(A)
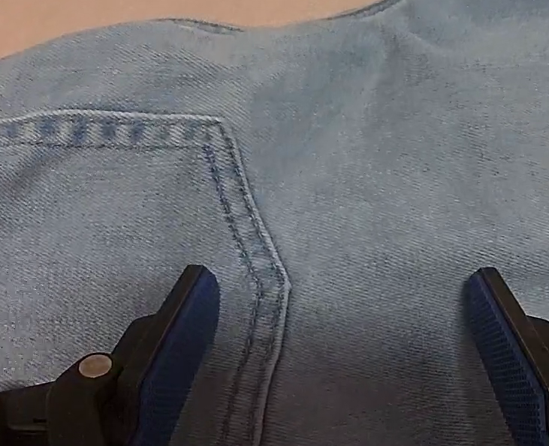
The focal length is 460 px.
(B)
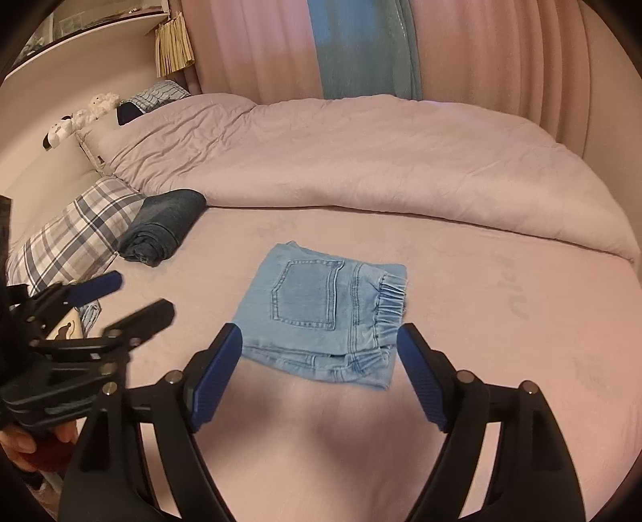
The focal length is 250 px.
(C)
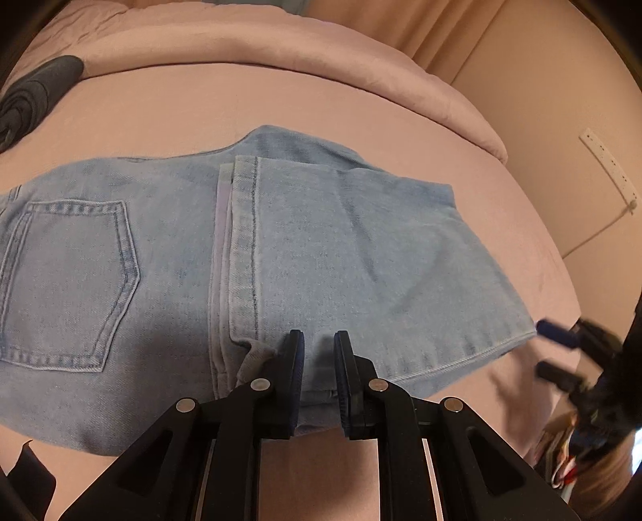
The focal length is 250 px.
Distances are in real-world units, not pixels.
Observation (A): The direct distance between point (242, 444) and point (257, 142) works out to 81 millimetres.
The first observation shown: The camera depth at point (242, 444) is 104 millimetres.
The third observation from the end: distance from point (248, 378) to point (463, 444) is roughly 55 millimetres
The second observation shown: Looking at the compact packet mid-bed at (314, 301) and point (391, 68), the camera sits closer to the compact packet mid-bed at (314, 301).
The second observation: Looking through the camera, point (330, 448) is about 207 millimetres away.
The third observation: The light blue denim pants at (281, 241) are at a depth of 138 millimetres.
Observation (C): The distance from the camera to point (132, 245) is 107 millimetres.
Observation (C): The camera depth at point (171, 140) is 163 millimetres.
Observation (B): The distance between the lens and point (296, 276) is 345 millimetres.
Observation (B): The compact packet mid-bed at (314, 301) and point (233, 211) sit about 381 millimetres from each other.
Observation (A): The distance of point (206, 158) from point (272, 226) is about 27 millimetres.
